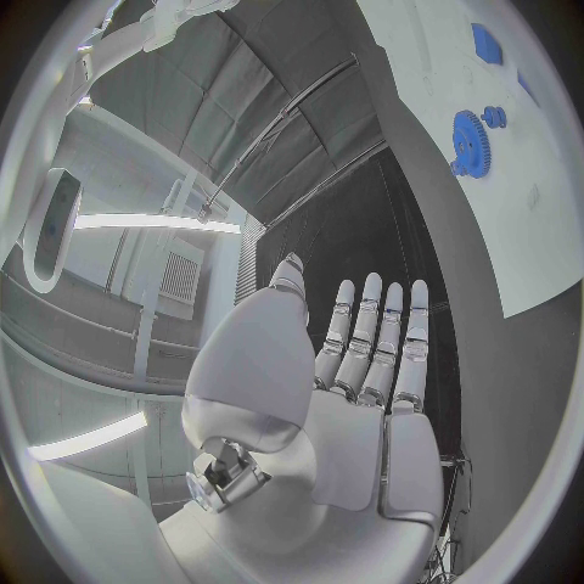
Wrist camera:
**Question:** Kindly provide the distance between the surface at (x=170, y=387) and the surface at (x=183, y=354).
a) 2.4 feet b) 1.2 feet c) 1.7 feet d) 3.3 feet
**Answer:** b)

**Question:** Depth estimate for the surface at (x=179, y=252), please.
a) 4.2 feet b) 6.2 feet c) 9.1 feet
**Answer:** b)

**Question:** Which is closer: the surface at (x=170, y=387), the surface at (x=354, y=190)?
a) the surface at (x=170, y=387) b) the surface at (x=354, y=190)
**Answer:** b)

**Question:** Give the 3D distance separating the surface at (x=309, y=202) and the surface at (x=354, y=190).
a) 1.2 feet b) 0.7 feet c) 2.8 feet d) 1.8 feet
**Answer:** a)

